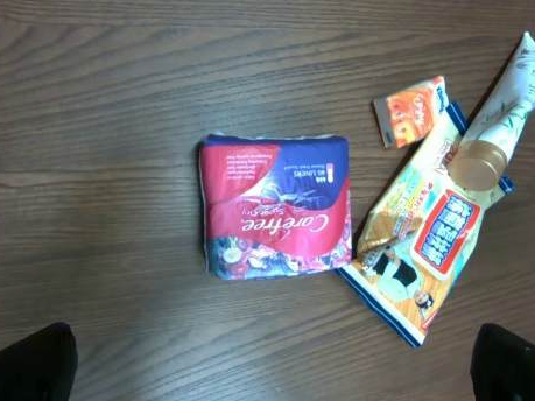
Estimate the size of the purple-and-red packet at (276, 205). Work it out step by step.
Actual size ~ 12.8 cm
Opposite edges: (205, 208), (349, 202)
Size in the image = sqrt((349 - 205)**2 + (208 - 202)**2) = 144 px
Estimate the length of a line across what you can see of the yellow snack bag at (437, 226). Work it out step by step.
Actual size ~ 10.9 cm
Opposite edges: (383, 194), (472, 247)
Size in the image = sqrt((472 - 383)**2 + (247 - 194)**2) = 104 px
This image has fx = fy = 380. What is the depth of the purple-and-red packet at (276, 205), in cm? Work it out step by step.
Depth = focal length * actual size / size in the image = 380 * 12.8 / 144 = 33.8 cm
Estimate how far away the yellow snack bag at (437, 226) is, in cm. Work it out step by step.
Depth = focal length * actual size / size in the image = 380 * 10.9 / 104 = 39.8 cm
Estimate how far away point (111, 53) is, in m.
0.33
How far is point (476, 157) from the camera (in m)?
0.36
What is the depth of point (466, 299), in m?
0.45
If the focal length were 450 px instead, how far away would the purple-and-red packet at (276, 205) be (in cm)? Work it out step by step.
Depth = focal length * actual size / size in the image = 450 * 12.8 / 144 = 40.0 cm
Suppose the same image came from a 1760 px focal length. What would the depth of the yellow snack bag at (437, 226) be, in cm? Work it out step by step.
Depth = focal length * actual size / size in the image = 1760 * 10.9 / 104 = 184.5 cm
